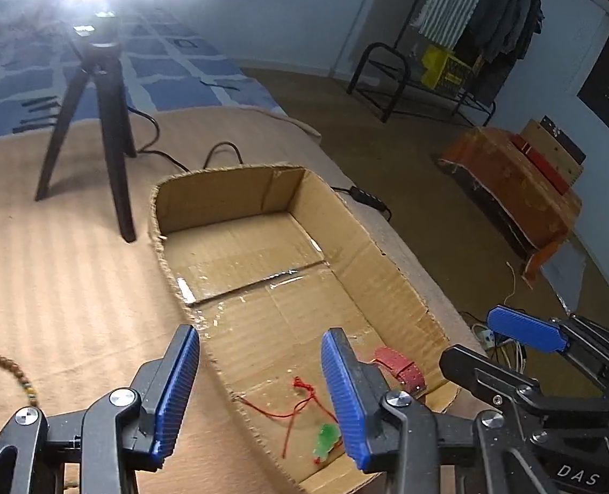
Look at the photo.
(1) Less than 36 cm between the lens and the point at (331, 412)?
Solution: Yes.
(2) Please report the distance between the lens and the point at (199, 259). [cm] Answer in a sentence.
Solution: Seen from the camera, the point at (199, 259) lies at a depth of 28.1 cm.
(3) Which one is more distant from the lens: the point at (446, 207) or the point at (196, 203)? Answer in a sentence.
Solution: Between the point at (446, 207) and the point at (196, 203), the more distant from the lens is the point at (446, 207).
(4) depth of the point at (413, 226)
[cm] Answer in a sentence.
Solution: The distance from the camera to the point at (413, 226) is 113.3 cm.
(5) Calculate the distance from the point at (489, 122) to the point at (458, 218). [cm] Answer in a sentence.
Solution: The point at (489, 122) and the point at (458, 218) sit about 193.6 cm from each other.
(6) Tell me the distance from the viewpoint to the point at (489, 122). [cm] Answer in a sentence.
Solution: The z-distance from the camera to the point at (489, 122) is 255.8 cm.
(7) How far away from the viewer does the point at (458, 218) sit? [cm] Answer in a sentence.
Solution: The range from the camera to the point at (458, 218) is 130.8 cm.
